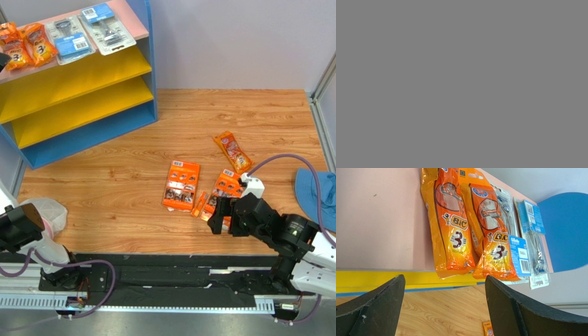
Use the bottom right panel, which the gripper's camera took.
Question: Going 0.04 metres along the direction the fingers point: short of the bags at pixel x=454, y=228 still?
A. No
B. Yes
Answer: B

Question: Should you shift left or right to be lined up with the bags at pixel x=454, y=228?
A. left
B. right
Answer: B

